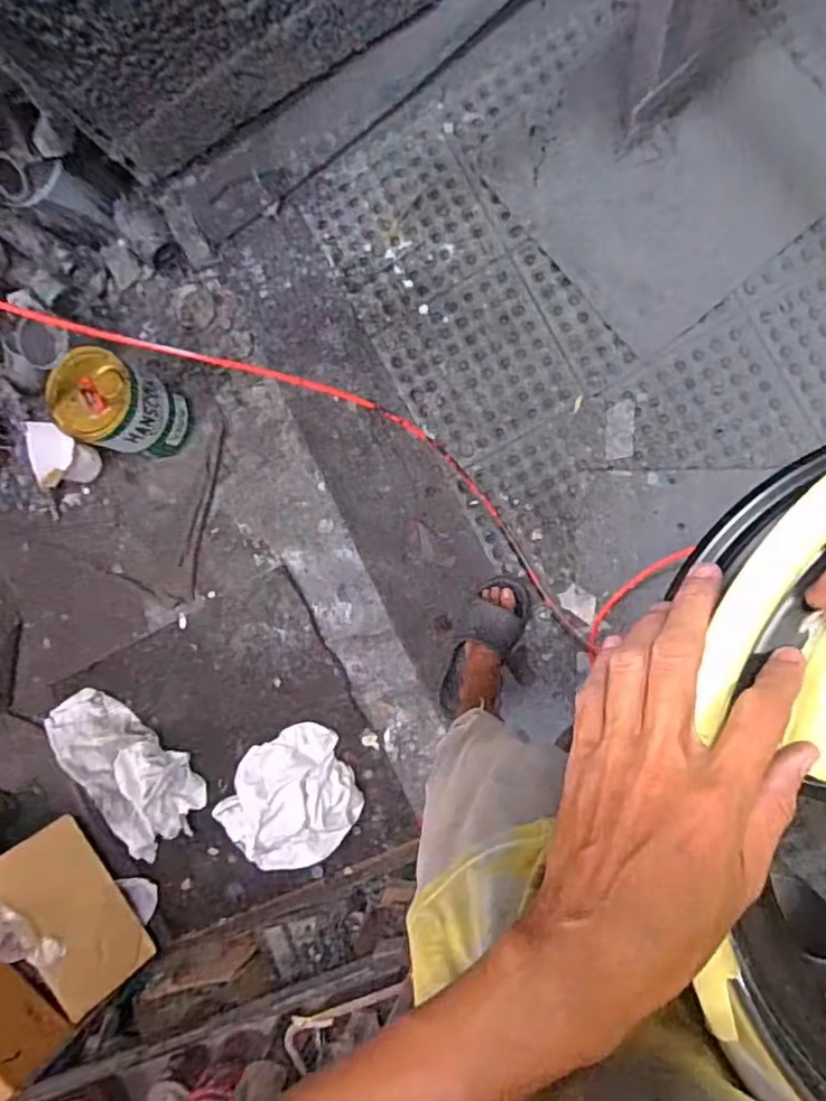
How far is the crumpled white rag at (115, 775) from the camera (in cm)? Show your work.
Edges: (73, 693), (185, 834)
True size: about 36.6 cm
Size in the image = sqrt((185 - 73)^2 + (834 - 693)^2) = 180 px
Focal length: about 690 px
Depth = focal length * true size / size in the image = 690 * 36.6 / 180 = 140.3 cm
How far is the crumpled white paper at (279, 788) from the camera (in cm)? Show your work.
Edges: (221, 827), (337, 733)
True size: about 29.1 cm
Size in the image = sqrt((337 - 221)^2 + (827 - 733)^2) = 149 px
Depth = focal length * true size / size in the image = 690 * 29.1 / 149 = 134.8 cm
